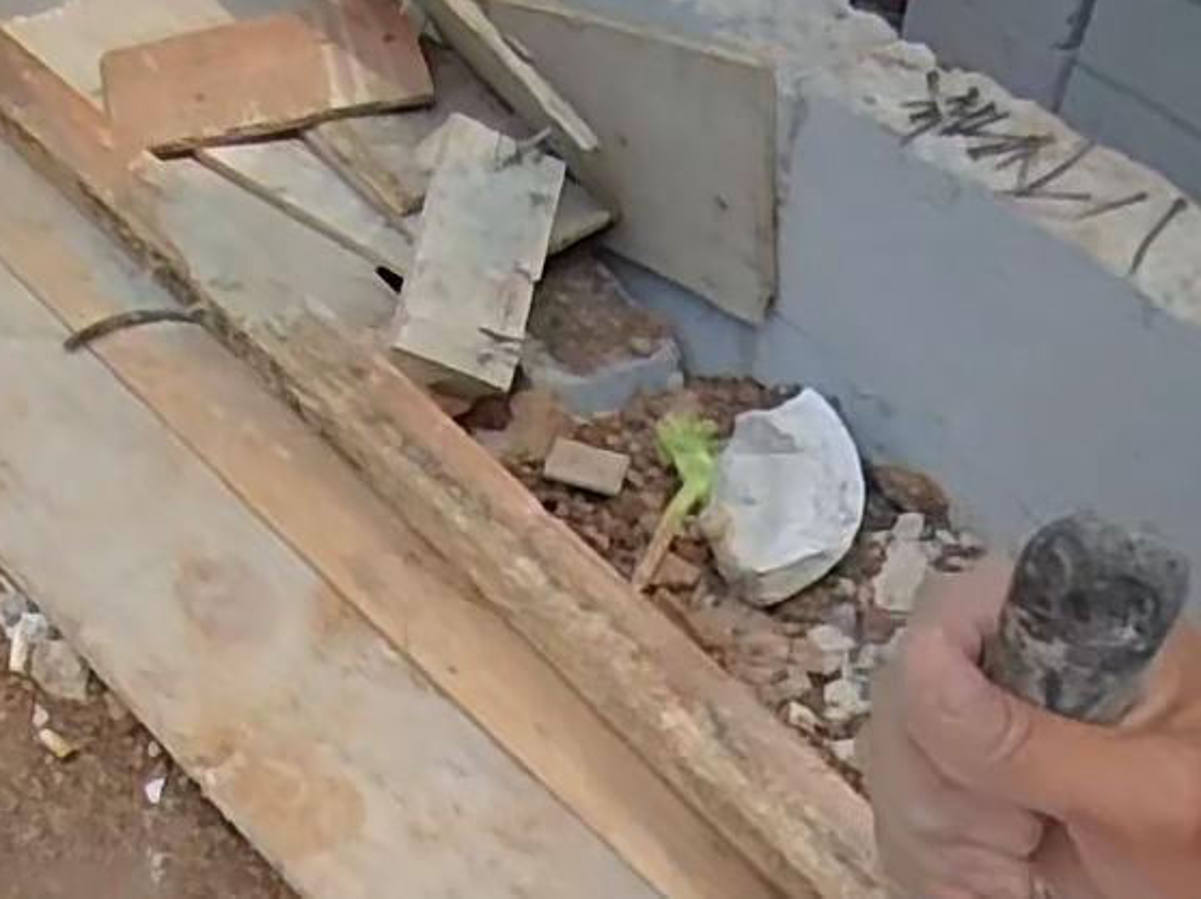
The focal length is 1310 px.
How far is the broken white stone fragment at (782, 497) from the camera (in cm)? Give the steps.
Edge pixels: (786, 400), (785, 600)
Real span ≈ 13.8 cm
Span in pixels = √((786 − 785)² + (600 − 400)²) = 200 px
Distance from the camera = focal length × real span ÷ span in pixels = 1310 × 13.8 ÷ 200 = 90.4 cm
